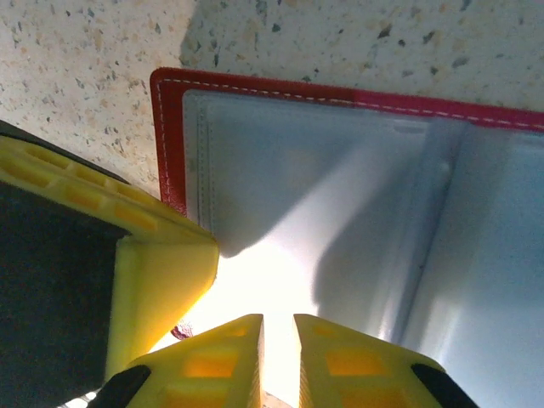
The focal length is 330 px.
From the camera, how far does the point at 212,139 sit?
3.87 inches

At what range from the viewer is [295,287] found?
0.354 feet

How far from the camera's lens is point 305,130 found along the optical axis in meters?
0.086

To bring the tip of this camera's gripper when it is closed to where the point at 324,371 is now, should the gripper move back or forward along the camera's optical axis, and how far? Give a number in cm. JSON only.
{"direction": "back", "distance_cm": 3.1}

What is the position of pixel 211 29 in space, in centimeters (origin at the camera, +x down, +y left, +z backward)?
(-4.8, 1.7, -8.9)

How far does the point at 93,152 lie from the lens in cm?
12.5

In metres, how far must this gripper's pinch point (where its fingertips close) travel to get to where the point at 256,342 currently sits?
0.021

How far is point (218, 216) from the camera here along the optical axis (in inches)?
4.28

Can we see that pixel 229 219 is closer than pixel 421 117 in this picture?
No

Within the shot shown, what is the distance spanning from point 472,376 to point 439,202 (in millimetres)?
51

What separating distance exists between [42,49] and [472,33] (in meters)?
0.133

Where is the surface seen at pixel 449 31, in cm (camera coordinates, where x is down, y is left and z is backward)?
(-3.7, -3.6, -6.8)

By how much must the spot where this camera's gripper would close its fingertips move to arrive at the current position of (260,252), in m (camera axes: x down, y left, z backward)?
(-0.020, 0.006, -0.015)

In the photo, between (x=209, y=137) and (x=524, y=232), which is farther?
(x=209, y=137)

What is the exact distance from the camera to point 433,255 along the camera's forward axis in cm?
8.5

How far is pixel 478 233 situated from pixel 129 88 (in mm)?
109

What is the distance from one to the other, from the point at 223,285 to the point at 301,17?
0.289ft

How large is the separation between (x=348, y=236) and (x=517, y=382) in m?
0.057

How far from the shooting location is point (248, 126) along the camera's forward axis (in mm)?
93

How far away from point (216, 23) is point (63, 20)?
0.192ft

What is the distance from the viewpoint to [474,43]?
67 mm

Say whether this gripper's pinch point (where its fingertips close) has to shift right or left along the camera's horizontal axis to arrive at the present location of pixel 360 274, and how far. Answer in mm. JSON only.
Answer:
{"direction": "right", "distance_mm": 24}

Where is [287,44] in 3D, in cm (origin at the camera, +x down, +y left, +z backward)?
(-4.0, -0.4, -8.2)

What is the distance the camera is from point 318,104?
0.083 metres

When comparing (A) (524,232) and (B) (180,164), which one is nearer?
(A) (524,232)
